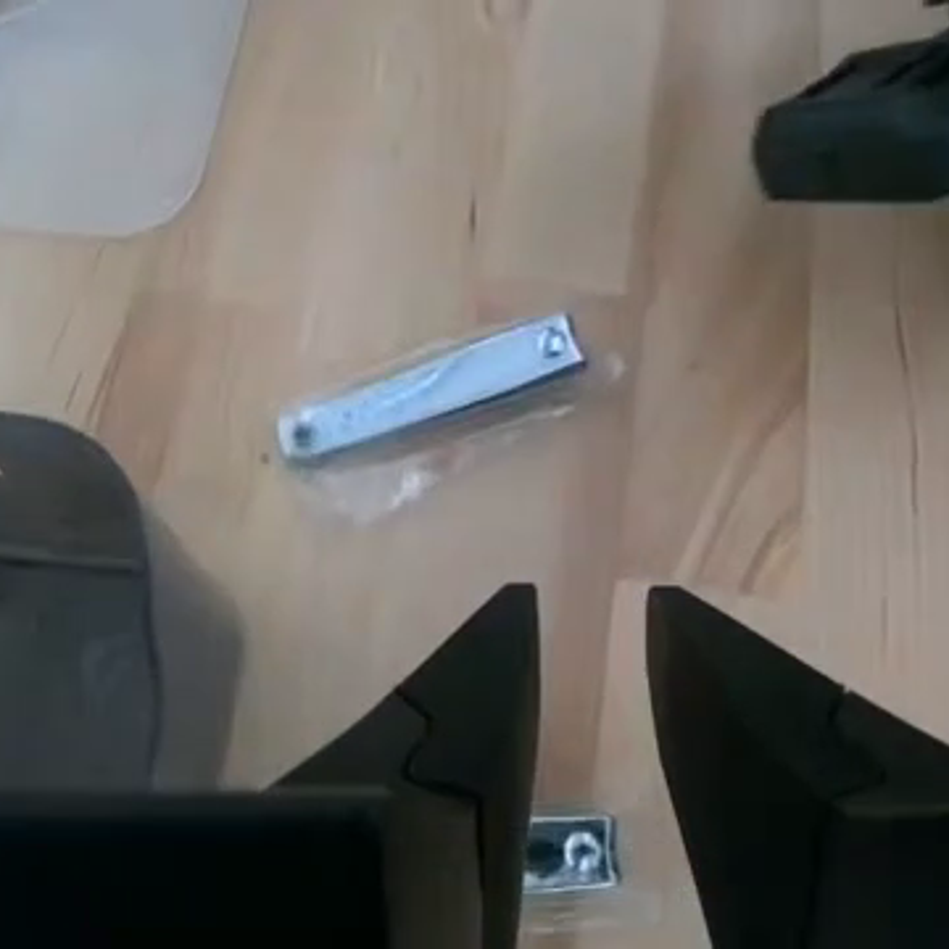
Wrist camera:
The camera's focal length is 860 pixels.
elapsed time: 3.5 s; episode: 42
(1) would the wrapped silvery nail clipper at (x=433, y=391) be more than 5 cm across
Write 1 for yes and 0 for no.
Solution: 0
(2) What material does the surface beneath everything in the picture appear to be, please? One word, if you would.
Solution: Wood
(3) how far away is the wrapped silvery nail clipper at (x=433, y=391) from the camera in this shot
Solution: Estimated at 21.9 cm.
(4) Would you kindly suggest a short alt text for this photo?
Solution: Black gripper above items on wood
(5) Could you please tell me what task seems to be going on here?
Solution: A gripper seems to be getting ready to pick up small items from a wooden surface.
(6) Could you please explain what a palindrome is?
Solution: A palindrome is a word or phrase that reads the same forwards and backwards.
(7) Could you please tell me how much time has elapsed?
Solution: 3.5 s
